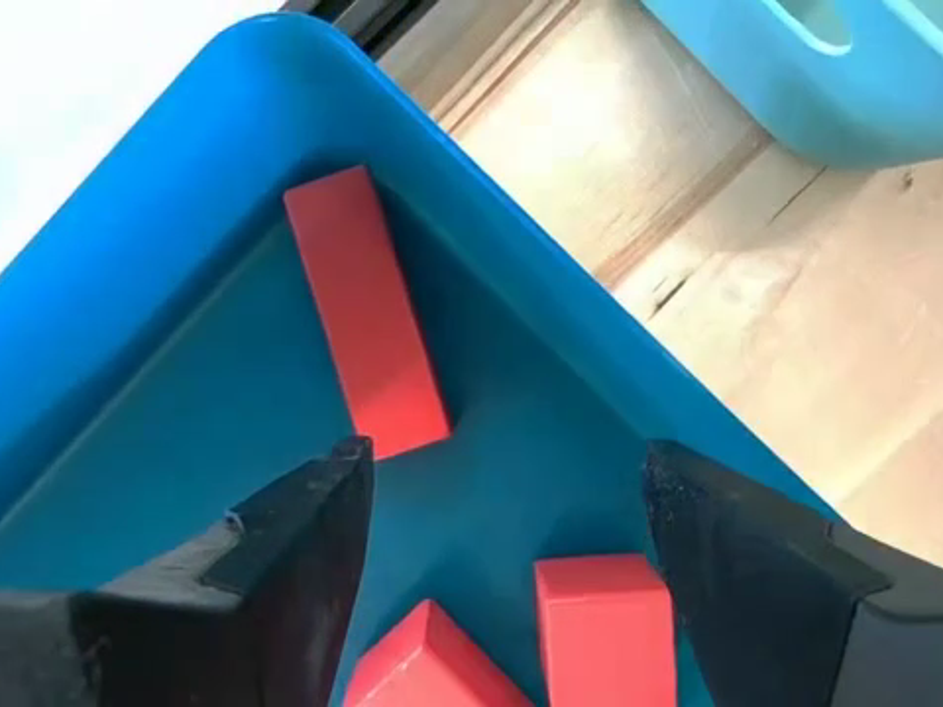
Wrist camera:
What is the two-direction offset between the gripper axis and the red rectangular block located at (x=332, y=205)? 0.044 metres to the left / 0.037 metres up.
What is the distance between the camera and the blue bin located at (x=124, y=391)? 0.185 metres.
How much lateral travel brings the tool tip in line with the blue bin located at (x=124, y=391)? 0.109 metres to the left.
How far is the red rectangular block located at (x=332, y=205) in front of your fingers, counting only the gripper's forward direction? 0.073 metres.
